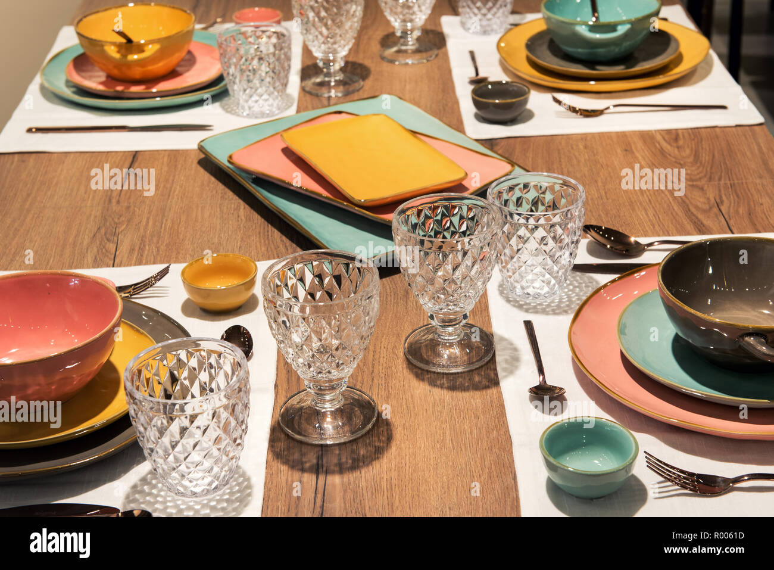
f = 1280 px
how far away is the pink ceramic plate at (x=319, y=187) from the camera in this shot The pink ceramic plate at (x=319, y=187) sits about 135cm away.
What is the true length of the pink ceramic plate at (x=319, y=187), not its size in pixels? Roughly 30cm at its longest.
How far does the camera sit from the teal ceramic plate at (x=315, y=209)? The camera is 134cm from the teal ceramic plate at (x=315, y=209).
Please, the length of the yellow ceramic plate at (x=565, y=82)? Looks like 26cm.
